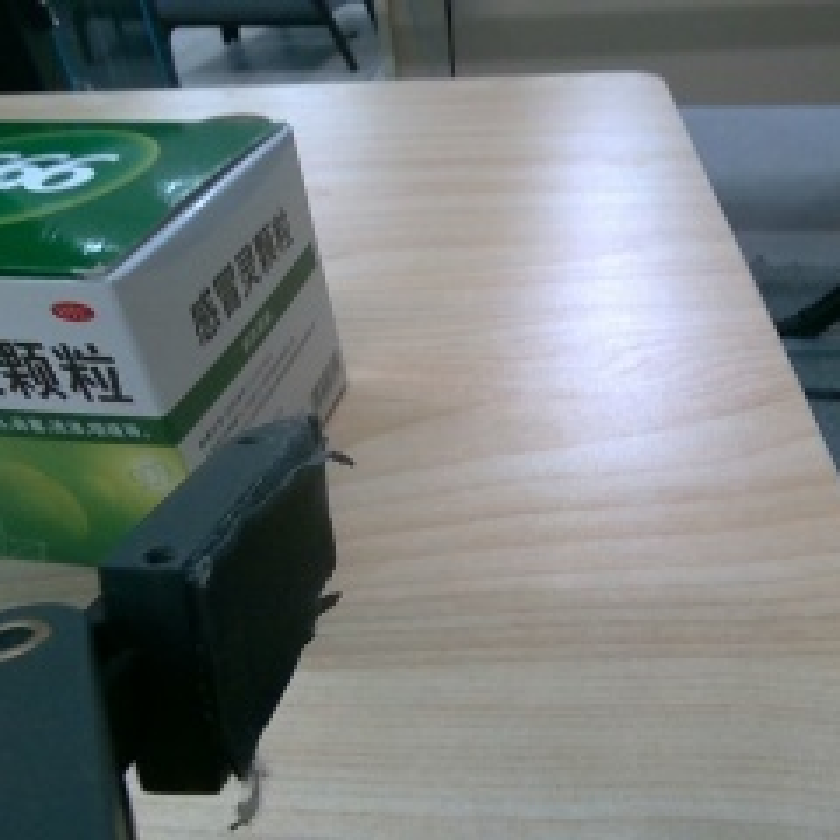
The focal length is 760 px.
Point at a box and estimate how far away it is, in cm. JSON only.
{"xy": [68, 306], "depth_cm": 12.5}
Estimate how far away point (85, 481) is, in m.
0.150
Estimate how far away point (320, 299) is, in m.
0.198
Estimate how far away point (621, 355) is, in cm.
22.9
